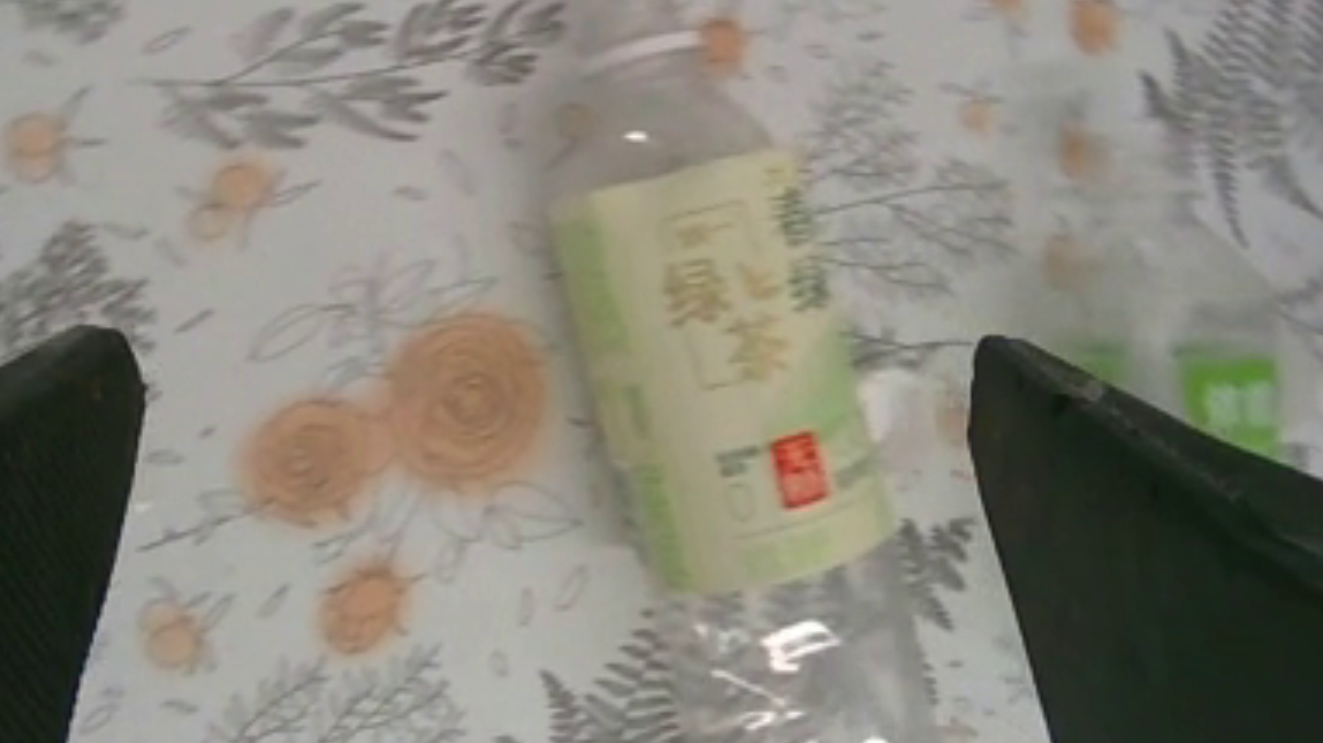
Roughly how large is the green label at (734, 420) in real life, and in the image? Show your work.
True size ≈ 9.7 cm
Endpoints: (667, 176), (780, 583)
Size in pixels = sqrt((780 - 667)^2 + (583 - 176)^2) = 422 px
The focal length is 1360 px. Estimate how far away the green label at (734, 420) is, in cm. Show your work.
Depth = focal length * true size / size in pixels = 1360 * 9.7 / 422 = 31.3 cm
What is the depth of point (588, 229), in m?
0.327
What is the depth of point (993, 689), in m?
0.401
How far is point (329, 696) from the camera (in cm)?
32.5
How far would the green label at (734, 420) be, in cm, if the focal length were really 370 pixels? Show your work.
Depth = focal length * true size / size in pixels = 370 * 9.7 / 422 = 8.5 cm
